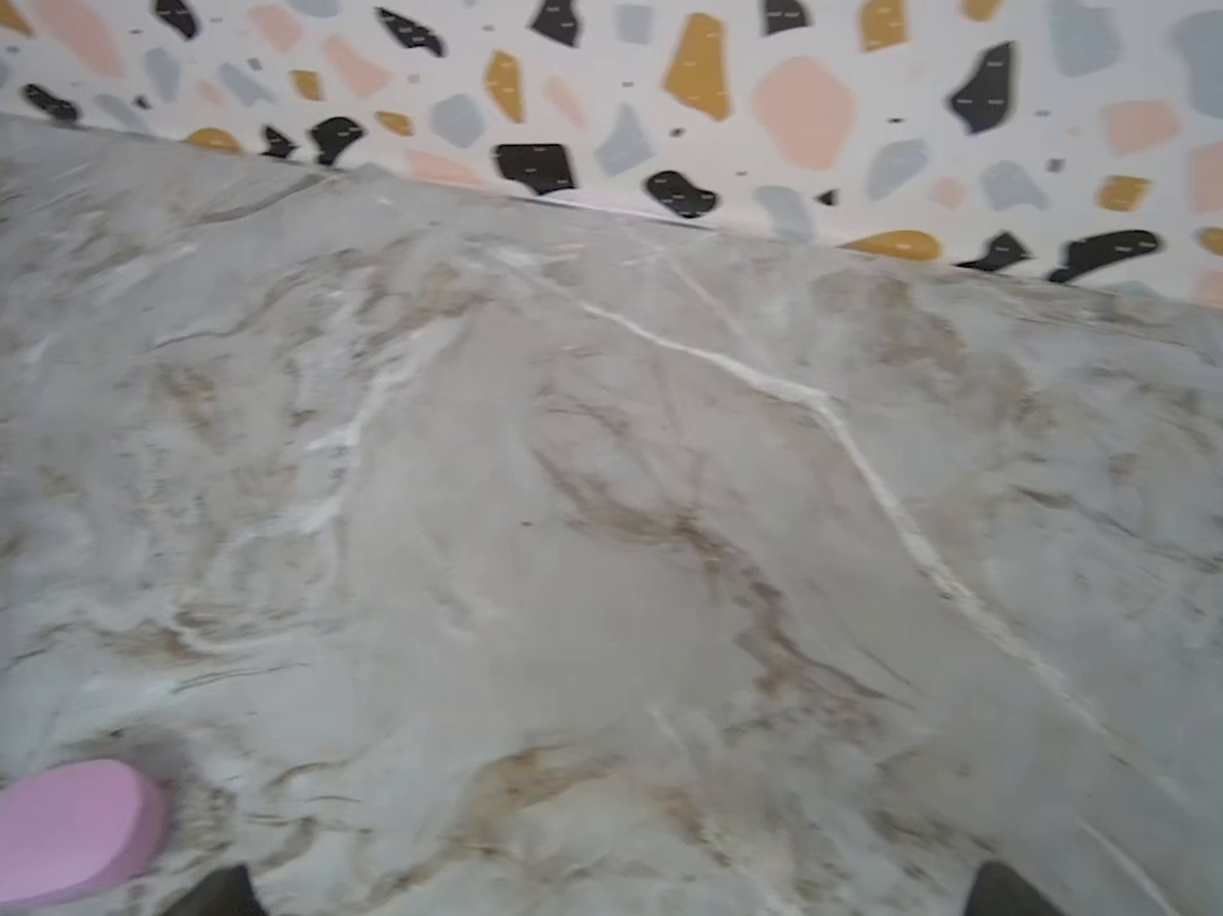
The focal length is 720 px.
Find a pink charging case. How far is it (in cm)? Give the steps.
Pixel: (71, 829)
Opposite edges: (40, 774), (81, 897)
Size in the image = √((81 − 40)² + (897 − 774)²) = 130 px
True size ≈ 4.6 cm
Distance = focal length × true size ÷ size in the image = 720 × 4.6 ÷ 130 = 25.5 cm
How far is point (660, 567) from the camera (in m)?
0.32
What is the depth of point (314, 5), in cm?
44.3
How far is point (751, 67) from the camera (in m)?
0.40
